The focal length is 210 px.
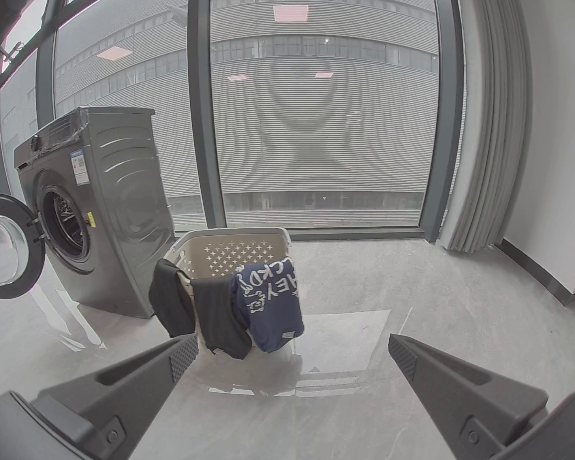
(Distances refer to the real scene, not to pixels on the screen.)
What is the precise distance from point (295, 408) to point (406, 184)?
1396 mm

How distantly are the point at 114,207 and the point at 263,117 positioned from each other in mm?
900

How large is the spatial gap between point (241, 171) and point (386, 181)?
3.094 feet

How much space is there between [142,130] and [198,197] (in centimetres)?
63.6

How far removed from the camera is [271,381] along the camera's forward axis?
1.790 feet

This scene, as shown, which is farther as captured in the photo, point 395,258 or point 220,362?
point 395,258

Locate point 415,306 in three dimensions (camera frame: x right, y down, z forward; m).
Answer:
(0.566, 0.338, 0.784)

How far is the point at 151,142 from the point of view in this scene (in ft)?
2.48

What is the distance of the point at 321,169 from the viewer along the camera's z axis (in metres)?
1.24

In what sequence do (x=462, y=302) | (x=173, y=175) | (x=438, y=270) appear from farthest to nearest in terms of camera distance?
(x=173, y=175)
(x=438, y=270)
(x=462, y=302)

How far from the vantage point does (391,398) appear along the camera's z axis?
0.46 meters

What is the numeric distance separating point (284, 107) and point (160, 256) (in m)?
1.02

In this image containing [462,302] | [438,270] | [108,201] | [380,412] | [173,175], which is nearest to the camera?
[380,412]

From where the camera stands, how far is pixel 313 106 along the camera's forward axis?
42.21 inches

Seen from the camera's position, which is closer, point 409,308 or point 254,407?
point 254,407

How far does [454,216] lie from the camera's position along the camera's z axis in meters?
1.07

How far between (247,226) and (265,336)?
3.229 ft

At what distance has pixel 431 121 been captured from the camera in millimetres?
1077

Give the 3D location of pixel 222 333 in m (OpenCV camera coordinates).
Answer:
(-0.183, 0.293, 0.527)

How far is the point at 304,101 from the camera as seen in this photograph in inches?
41.76

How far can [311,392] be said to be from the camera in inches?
20.00

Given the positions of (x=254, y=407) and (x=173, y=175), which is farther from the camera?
(x=173, y=175)

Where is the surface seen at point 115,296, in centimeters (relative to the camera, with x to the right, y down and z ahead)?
(-72.1, 27.4, 67.9)
